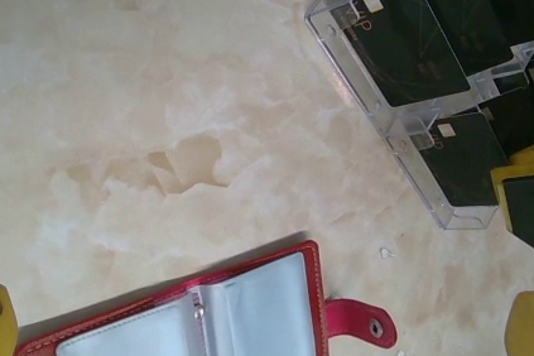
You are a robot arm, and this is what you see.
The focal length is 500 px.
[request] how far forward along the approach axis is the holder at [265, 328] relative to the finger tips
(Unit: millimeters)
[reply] about 116 mm
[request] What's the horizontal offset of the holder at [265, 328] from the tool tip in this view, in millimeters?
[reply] right 3 mm
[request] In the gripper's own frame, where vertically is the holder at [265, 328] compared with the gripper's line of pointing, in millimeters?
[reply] down 131 mm
